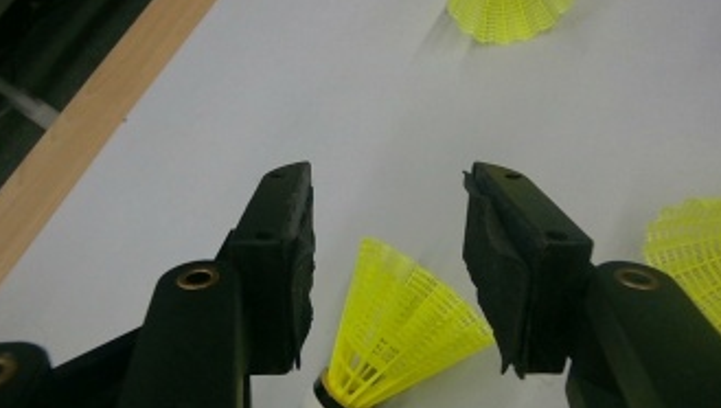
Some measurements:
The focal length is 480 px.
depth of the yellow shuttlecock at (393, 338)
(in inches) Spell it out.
Seven inches.
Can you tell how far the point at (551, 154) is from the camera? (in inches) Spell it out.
Nine inches.
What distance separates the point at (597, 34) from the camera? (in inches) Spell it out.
Ten inches.
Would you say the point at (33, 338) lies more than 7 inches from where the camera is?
Yes.
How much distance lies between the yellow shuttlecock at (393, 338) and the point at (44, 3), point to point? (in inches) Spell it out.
Eighty-two inches.
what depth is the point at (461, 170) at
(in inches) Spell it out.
Ten inches.
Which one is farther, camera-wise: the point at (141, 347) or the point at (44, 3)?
The point at (44, 3).
